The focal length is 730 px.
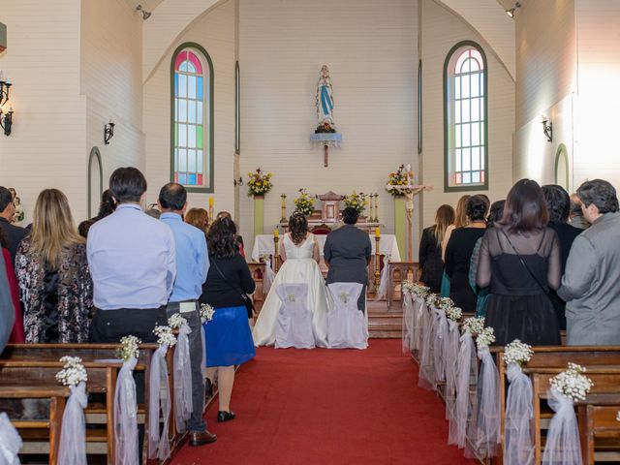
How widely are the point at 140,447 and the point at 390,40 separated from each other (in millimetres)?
14625

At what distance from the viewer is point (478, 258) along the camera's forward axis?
4633mm

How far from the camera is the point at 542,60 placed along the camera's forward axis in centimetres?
1275

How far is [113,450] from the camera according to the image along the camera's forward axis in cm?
387

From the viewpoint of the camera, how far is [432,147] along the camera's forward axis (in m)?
16.8

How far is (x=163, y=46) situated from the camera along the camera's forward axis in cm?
1508

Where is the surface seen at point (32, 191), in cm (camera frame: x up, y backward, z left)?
(62, -1098, 418)

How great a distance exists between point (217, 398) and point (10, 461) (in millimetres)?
4397

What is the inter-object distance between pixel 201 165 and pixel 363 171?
381 cm

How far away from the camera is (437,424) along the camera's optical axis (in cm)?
575

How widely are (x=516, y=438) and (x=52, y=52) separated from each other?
9682 millimetres

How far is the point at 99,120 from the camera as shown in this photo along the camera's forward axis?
11961 mm

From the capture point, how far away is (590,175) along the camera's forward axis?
35.1 feet

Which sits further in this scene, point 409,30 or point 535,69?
point 409,30

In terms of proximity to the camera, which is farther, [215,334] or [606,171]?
[606,171]

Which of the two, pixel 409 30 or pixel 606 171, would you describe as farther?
pixel 409 30

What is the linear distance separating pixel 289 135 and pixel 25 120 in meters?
7.52

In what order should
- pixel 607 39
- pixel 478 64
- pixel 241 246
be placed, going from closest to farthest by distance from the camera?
pixel 241 246 → pixel 607 39 → pixel 478 64

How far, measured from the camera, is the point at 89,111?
37.5 ft

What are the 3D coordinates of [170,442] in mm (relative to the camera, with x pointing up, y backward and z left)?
(-1412, -4906, 936)

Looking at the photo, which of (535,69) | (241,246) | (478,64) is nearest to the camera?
(241,246)

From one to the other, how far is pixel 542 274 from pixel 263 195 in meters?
12.7

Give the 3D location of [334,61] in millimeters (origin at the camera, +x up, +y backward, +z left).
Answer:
(4124, -17578, -596)
